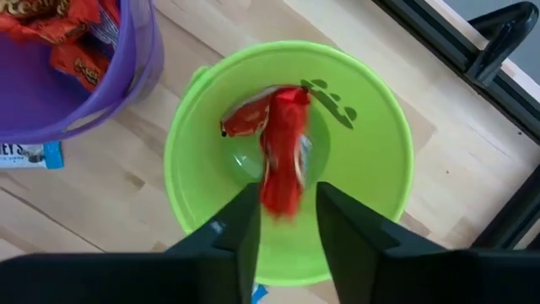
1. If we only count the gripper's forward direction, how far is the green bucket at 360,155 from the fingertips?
approximately 0.103 metres
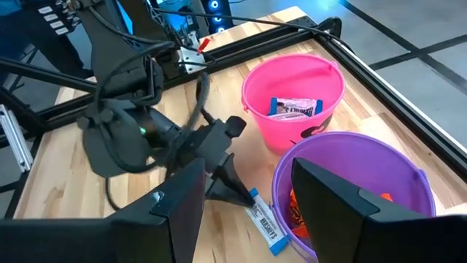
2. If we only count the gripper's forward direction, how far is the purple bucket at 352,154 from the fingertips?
approximately 0.165 metres
